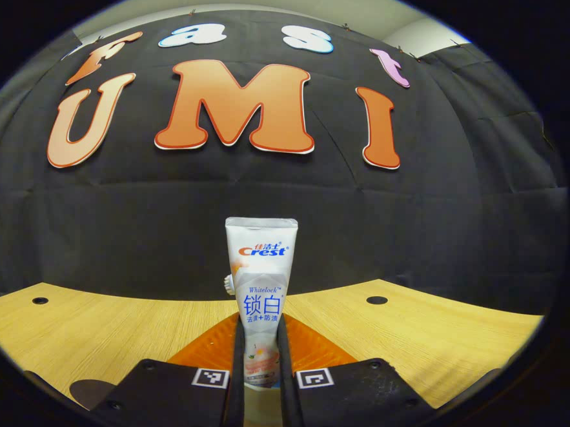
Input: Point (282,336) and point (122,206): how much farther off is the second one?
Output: 28.2 centimeters.
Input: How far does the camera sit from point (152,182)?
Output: 40.0 centimeters.
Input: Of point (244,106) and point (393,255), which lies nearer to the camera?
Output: Point (244,106).
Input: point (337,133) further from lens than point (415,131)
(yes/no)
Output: No.
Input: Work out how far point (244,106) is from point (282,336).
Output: 51.9 centimeters.
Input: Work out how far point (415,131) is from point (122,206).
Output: 102.4 centimeters.
